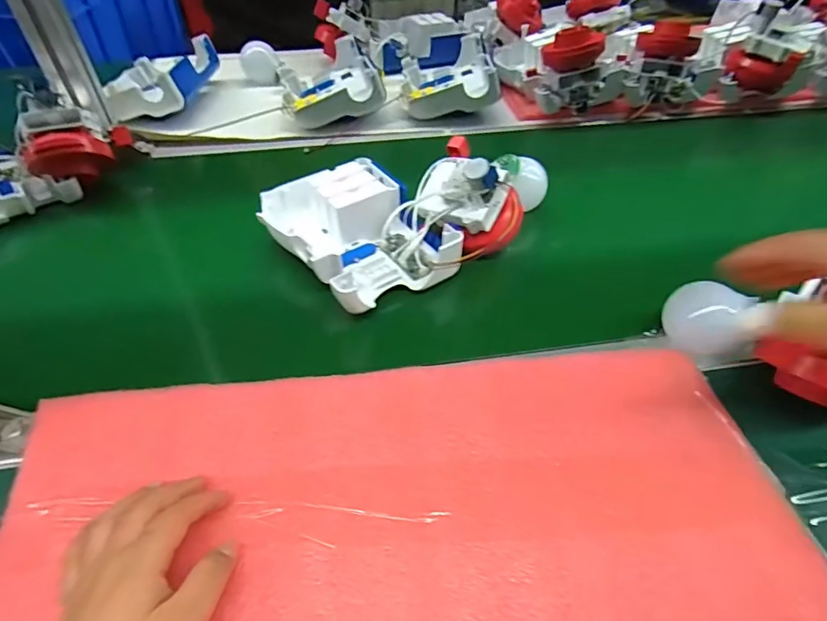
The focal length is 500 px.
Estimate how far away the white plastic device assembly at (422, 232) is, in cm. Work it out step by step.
Endpoints: (294, 256), (545, 168)
True size ≈ 27.0 cm
Size in the image = √((545 - 294)² + (256 - 168)²) = 266 px
Depth = focal length · true size / size in the image = 500 · 27.0 / 266 = 50.8 cm
